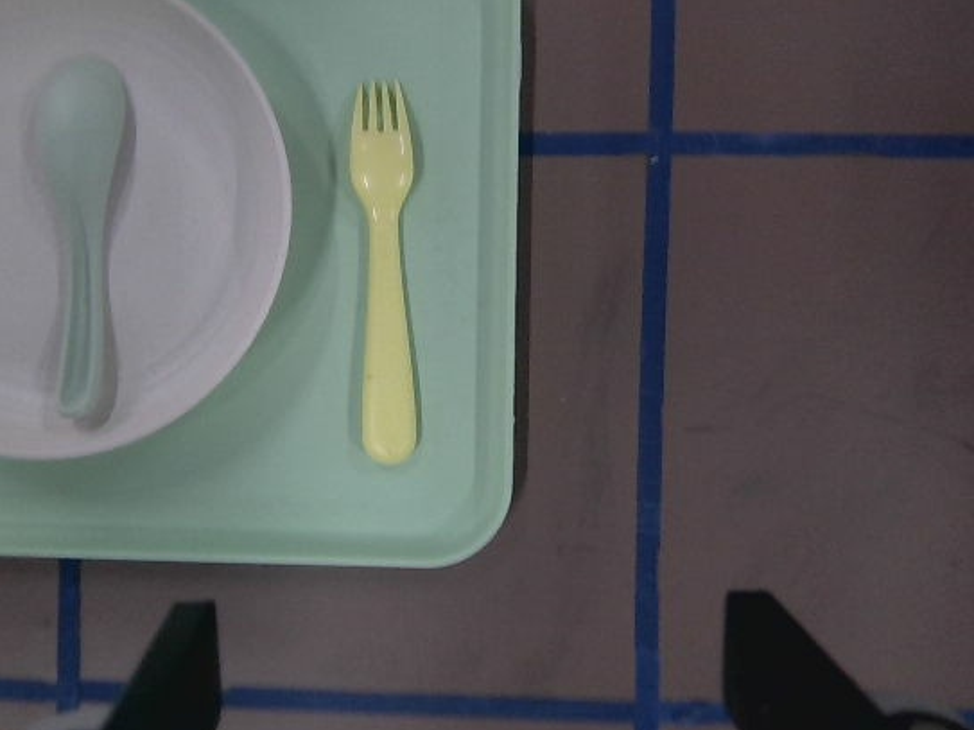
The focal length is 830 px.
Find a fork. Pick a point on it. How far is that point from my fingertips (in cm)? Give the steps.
Where the fingertips would meet: pixel (465, 614), depth ≈ 16.0 cm
Fork: pixel (382, 167), depth ≈ 33.9 cm
Forward = object depth − fingertip depth = 33.9 − 16.0 = 17.9 cm
Right of the fingertips ≈ -2.0 cm
Down from the fingertips ≈ -11.8 cm
Straight-line distance = √(forward² + right² + down²) = √(17.9² + (-2.0)² + (-11.8)²) = 21.5 cm
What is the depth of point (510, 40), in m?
0.34
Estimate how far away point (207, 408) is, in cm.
34.5
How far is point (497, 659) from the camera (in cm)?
34.3
